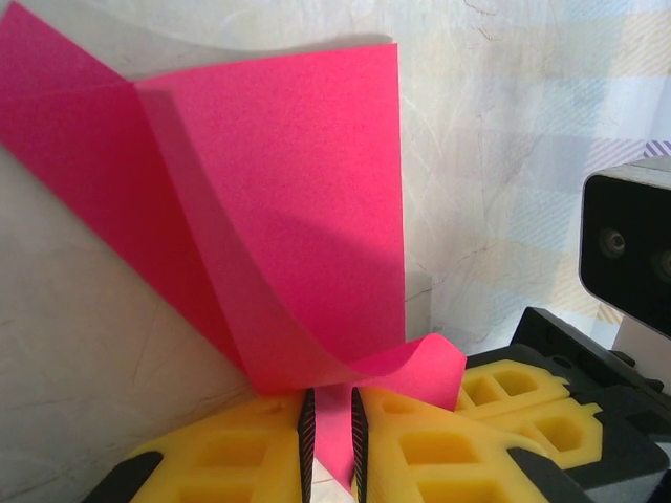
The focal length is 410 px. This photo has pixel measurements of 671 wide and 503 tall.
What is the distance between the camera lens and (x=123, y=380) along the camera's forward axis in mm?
66

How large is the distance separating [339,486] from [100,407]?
0.292 feet

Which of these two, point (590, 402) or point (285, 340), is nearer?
point (285, 340)

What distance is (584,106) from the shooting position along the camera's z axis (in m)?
0.243

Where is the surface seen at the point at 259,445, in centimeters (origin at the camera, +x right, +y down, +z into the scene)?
(-1.2, 3.3, 7.0)

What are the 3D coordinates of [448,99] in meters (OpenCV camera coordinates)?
(0.035, -0.046, 0.122)

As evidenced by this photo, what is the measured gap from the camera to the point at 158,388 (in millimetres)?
71

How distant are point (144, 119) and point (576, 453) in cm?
11.7

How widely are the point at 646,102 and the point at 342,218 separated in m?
0.490

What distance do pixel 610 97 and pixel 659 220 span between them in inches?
9.34

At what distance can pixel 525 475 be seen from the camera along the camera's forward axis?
5.6 cm

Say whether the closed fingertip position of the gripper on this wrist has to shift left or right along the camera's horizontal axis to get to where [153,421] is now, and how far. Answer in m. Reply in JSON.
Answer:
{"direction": "left", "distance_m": 0.032}

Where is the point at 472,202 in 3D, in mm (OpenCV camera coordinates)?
(53, -19, 153)

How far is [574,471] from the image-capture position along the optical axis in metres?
0.094

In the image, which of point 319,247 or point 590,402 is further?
point 590,402

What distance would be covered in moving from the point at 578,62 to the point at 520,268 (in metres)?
0.112

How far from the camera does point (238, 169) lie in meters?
0.073

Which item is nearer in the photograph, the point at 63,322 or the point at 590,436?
the point at 63,322

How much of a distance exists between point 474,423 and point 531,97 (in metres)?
0.151

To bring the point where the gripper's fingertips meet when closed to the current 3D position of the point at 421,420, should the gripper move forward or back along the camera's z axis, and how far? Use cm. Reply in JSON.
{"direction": "back", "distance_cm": 2.1}

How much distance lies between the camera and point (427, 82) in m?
0.111

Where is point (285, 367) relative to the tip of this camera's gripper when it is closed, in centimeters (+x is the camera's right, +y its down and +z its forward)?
(-1.0, -1.1, -0.5)

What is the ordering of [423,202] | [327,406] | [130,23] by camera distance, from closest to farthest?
[130,23], [327,406], [423,202]

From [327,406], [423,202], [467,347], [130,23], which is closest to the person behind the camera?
[130,23]

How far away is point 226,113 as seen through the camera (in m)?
0.068

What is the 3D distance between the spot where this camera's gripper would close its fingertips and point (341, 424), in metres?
0.013

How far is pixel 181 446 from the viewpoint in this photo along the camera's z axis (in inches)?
2.54
